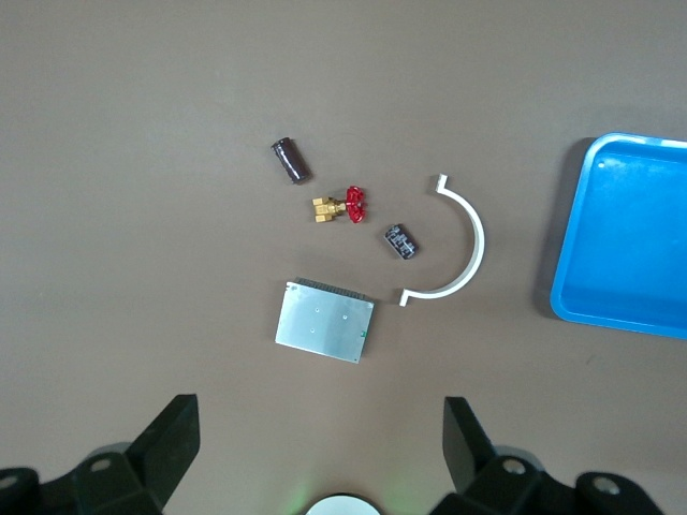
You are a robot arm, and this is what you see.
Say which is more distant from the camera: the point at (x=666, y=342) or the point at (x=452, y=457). the point at (x=666, y=342)
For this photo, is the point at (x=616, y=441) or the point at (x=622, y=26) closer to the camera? the point at (x=622, y=26)
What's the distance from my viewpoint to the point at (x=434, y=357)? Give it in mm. about 649 mm
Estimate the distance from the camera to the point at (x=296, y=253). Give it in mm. about 632 mm
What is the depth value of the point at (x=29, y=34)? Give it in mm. about 596 mm
